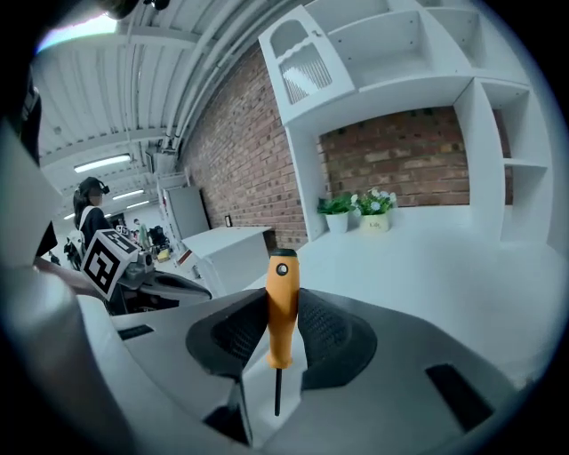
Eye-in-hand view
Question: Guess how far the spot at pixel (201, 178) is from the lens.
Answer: roughly 200.6 centimeters

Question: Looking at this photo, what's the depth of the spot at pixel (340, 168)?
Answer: roughly 68.3 centimeters

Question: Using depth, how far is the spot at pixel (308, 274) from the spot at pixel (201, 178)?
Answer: roughly 239.6 centimeters

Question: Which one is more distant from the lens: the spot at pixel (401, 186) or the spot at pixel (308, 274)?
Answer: the spot at pixel (401, 186)

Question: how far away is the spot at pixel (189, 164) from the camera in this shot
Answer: roughly 230.0 centimeters

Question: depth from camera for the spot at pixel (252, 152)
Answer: roughly 107.8 centimeters

